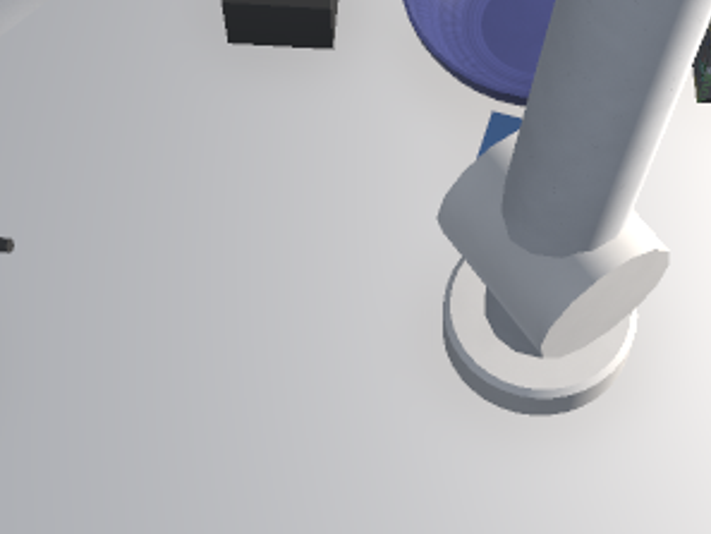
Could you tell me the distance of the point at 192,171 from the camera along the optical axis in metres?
1.077

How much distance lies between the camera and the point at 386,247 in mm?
1049

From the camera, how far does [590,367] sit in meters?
0.969

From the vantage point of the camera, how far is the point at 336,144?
3.557 ft

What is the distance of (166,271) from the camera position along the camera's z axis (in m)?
1.044
